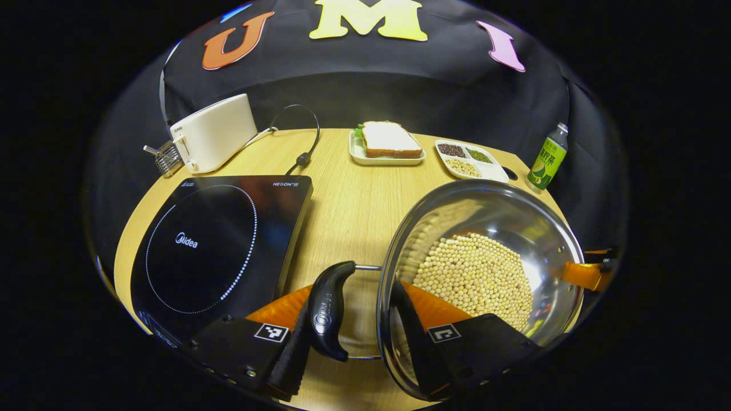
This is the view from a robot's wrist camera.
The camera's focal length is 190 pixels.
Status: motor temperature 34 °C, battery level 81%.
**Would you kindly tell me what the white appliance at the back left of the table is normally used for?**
It is a toaster, which is normally used for toasting slices of bread.

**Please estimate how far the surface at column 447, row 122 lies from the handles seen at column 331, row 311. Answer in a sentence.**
The real-world distance between the surface at column 447, row 122 and the handles seen at column 331, row 311 is approximately 61.8 centimetres.

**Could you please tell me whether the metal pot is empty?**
No, the pot has pale round beans in it.

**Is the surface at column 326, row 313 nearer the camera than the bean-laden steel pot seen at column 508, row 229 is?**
Yes

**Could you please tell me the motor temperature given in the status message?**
The motor temperature is 34 °C.

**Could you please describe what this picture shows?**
A two-fingered gripper is near a metal pot of pale round beans on a wooden table, with a black cooktop, a white toaster, a sandwich, a divided dish and a bottle around it.

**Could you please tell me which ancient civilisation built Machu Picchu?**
The Inca

